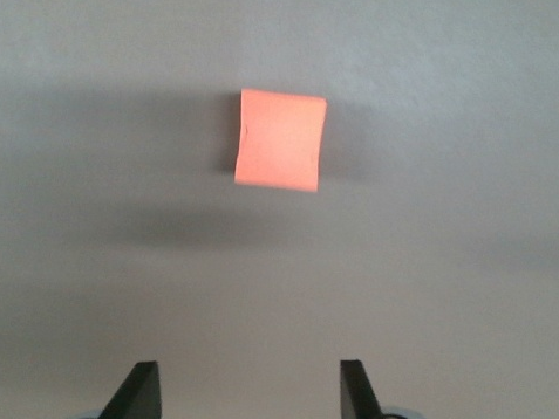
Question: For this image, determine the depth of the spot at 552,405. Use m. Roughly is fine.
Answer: 0.42 meters

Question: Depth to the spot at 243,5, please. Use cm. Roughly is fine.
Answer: 35 centimeters

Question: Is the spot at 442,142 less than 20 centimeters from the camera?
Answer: No

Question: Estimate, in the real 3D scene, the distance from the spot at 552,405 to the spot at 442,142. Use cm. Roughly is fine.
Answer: 28 centimeters

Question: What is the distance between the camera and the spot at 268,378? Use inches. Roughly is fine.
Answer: 17 inches

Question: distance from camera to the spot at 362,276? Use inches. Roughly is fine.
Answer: 16 inches

